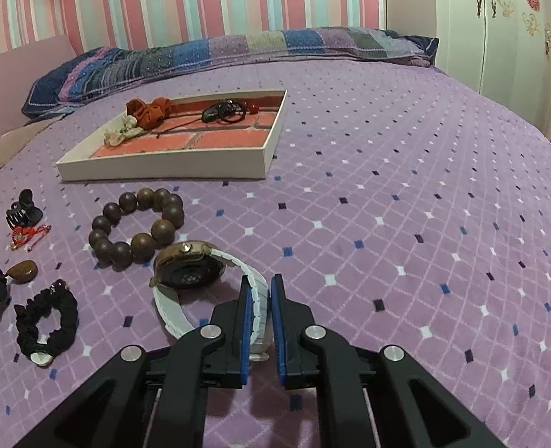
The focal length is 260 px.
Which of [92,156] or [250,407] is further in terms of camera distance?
[92,156]

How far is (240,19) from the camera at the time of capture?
4.069 feet

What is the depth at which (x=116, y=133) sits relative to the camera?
354 mm

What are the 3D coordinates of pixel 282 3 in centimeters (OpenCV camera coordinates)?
(7.9, -139.9, 118.1)

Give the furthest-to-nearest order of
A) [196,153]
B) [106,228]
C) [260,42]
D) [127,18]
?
[127,18] → [260,42] → [196,153] → [106,228]

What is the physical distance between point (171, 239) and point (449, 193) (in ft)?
0.889

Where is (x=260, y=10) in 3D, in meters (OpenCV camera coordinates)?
(-0.068, -1.355, 1.209)

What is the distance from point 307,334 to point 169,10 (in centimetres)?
188.9

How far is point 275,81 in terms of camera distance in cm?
59.3

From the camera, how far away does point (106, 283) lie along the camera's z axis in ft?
0.528

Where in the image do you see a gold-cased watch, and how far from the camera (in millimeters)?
[188, 271], 141 millimeters

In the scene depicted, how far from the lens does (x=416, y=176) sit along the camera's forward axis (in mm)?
247

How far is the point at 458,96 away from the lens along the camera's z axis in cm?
55.4

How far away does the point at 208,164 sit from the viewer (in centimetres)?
25.3

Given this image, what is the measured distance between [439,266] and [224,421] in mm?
170

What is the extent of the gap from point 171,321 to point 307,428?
0.091m

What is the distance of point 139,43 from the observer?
123.1 centimetres

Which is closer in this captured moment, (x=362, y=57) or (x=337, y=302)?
(x=337, y=302)
